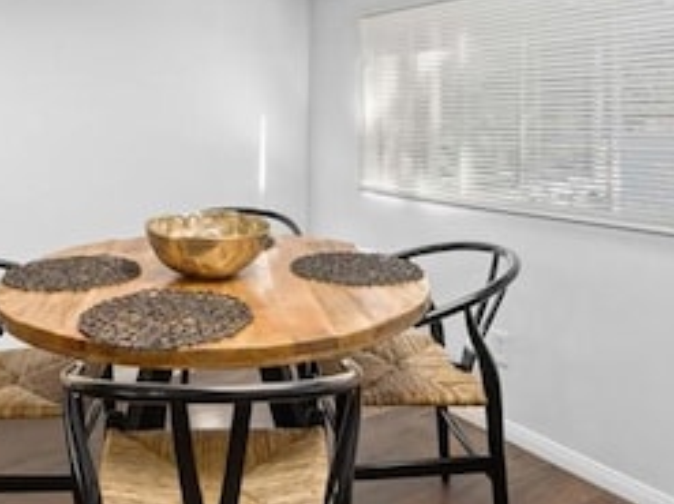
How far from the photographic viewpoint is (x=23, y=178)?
2.62 metres

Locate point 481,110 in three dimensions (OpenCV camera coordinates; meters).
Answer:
(0.57, -0.60, 2.79)

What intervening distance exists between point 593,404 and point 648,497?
0.30 meters

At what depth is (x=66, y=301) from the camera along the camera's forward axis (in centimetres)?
151

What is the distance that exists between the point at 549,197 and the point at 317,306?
1.36 metres

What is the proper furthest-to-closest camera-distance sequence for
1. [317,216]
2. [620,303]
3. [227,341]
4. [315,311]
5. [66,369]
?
[317,216]
[620,303]
[66,369]
[315,311]
[227,341]

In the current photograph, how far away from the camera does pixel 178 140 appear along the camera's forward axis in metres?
3.10

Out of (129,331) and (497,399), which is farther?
(497,399)

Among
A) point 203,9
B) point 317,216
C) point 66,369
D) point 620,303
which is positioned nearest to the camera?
point 66,369

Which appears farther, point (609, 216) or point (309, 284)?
point (609, 216)

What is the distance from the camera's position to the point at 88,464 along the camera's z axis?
113cm

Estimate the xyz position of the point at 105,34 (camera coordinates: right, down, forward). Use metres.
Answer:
(-1.05, -0.98, 2.75)

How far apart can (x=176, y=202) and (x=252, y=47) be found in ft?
3.02

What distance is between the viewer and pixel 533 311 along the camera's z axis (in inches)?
105

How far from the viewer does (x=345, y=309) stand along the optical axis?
1551mm

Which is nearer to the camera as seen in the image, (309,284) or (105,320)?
(105,320)

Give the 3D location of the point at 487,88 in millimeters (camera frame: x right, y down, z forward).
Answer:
(594, -689, 2763)

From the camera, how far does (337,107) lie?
3.48m

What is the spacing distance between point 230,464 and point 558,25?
2030 millimetres

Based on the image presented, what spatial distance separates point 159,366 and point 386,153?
2224 millimetres

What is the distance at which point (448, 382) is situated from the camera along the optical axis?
1.92m

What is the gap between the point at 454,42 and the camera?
2861 millimetres

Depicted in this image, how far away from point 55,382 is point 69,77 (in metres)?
1.49
